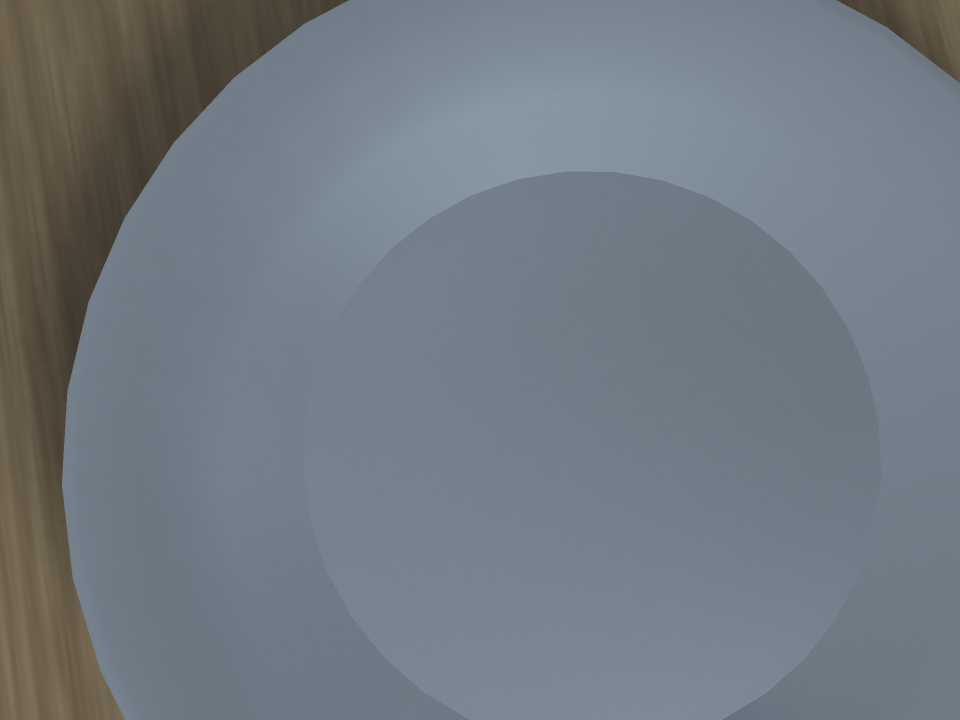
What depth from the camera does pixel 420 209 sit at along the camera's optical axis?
30.6 centimetres

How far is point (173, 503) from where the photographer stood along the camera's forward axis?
285mm

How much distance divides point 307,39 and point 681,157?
9.3 centimetres

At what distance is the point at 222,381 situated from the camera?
0.963 feet

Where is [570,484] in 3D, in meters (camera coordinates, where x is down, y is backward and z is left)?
(0.029, -0.296, -0.021)

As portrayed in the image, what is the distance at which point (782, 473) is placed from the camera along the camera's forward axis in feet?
0.974

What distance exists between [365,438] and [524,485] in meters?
0.039

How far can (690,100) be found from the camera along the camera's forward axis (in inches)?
12.01

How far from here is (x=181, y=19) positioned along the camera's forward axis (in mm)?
320

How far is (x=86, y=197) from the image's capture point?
1.023 ft

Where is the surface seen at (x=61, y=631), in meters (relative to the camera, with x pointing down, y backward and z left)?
(0.063, -0.295, 0.097)

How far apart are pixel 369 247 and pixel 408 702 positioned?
0.347 feet

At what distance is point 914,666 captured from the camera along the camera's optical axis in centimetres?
28.4

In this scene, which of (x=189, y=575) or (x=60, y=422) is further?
(x=60, y=422)

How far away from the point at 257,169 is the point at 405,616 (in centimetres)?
10.8

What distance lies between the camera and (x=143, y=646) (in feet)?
0.901

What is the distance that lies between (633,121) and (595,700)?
5.34 inches

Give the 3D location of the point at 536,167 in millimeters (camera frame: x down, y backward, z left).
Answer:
(-46, -308, -14)

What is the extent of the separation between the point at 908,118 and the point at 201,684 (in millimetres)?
204
